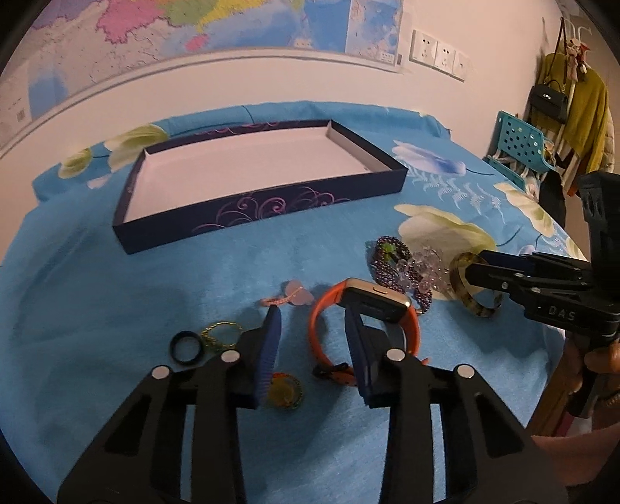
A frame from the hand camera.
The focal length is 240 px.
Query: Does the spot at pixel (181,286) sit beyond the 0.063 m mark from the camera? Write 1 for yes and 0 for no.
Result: 1
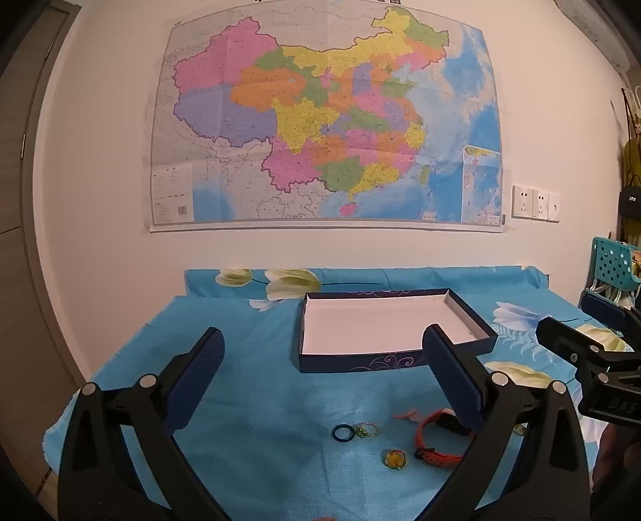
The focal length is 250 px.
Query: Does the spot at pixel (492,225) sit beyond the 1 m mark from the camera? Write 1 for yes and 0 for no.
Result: 0
